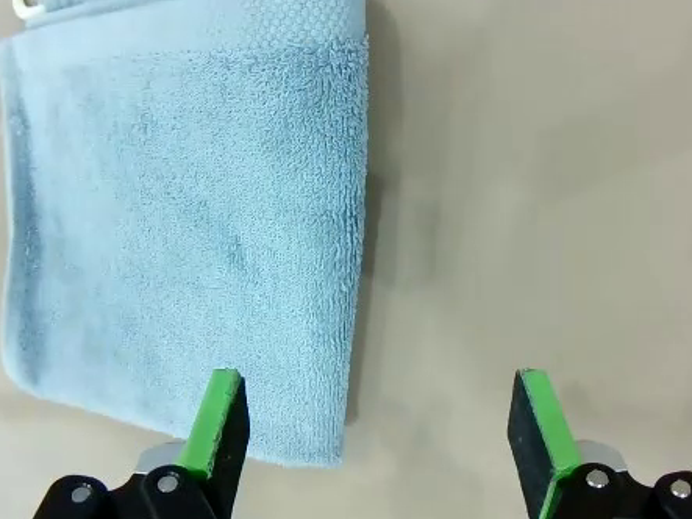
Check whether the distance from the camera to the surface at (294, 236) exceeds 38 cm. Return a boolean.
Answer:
False
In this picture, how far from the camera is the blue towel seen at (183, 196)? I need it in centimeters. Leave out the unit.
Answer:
21.4
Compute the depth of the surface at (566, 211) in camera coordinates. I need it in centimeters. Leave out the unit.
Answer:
17.8
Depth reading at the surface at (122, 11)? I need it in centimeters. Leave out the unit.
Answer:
19.9
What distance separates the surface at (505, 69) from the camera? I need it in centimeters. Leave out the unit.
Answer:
16.9
